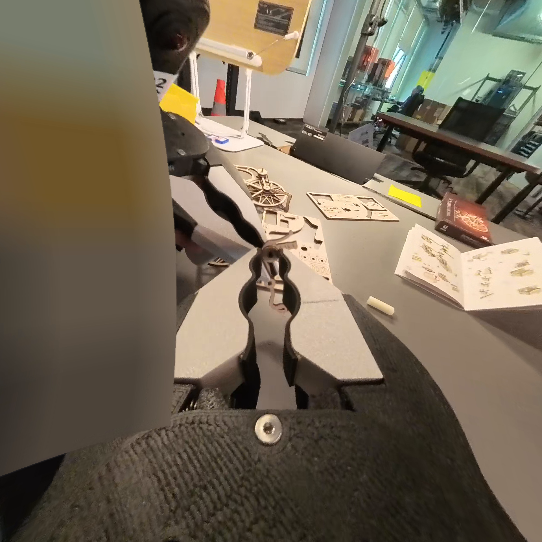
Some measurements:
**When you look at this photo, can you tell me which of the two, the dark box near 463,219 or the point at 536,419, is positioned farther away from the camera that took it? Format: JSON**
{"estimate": "dark box near 463,219"}

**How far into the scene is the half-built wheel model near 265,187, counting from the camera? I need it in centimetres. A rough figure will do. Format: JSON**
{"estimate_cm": 36}

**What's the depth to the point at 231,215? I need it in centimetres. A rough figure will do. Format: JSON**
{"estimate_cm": 18}

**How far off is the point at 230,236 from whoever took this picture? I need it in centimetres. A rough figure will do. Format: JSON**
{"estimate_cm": 16}

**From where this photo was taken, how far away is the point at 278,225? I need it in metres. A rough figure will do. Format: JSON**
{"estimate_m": 0.32}

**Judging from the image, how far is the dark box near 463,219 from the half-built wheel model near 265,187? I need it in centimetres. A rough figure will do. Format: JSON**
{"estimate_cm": 41}

